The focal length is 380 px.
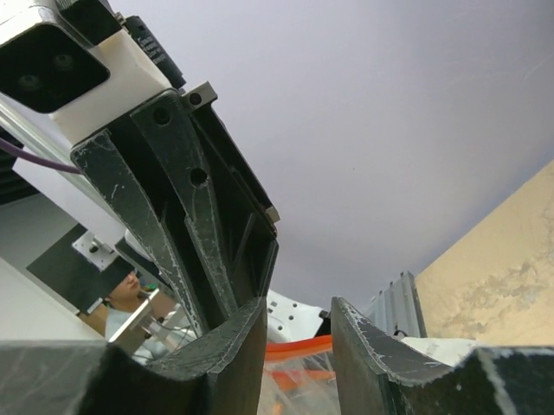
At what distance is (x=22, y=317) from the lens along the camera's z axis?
8.850 ft

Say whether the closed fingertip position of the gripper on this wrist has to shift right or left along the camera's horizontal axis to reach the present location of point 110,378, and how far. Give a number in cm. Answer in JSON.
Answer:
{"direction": "left", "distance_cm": 2.4}

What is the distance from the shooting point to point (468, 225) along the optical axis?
2.161 ft

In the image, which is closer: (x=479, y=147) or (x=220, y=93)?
(x=479, y=147)

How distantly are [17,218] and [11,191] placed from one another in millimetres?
311

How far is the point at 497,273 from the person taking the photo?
49.8 centimetres

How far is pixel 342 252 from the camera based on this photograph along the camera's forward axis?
0.74 metres

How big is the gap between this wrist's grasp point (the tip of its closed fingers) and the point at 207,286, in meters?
0.05

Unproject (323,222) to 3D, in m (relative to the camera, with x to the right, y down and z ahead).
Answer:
(0.091, 0.029, 0.727)

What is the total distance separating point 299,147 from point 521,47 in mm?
387

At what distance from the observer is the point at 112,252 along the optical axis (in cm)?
119.9

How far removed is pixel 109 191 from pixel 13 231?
3798mm

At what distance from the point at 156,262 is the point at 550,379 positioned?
0.16 metres

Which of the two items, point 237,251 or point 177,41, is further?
point 177,41

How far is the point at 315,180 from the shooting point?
70.3 cm

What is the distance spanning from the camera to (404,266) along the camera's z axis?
0.72 metres

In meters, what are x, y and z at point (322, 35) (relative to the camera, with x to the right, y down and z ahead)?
(0.076, -0.286, 0.620)

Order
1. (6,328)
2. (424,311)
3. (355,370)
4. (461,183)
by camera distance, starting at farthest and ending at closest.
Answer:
(6,328)
(461,183)
(424,311)
(355,370)

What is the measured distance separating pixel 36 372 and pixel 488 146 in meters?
0.70

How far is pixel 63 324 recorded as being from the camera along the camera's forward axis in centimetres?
280.1

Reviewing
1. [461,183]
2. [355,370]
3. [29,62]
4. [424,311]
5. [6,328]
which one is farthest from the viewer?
[6,328]

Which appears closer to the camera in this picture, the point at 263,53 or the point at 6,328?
the point at 263,53

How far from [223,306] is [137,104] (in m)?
0.11

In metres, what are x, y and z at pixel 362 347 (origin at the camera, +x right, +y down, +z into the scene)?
(0.020, 0.033, 0.087)

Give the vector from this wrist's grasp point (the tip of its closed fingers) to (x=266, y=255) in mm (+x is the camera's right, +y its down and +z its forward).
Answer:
(-13, -12, 61)

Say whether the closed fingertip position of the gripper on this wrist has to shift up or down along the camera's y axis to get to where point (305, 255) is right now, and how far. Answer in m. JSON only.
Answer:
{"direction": "down", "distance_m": 0.060}

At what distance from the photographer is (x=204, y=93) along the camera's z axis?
0.631ft
